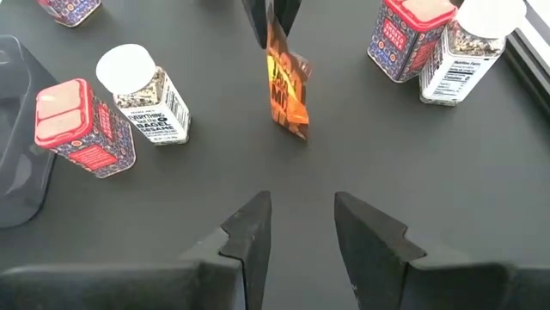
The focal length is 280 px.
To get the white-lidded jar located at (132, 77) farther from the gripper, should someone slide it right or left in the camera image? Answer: left
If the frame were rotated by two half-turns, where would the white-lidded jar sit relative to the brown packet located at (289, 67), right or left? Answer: left
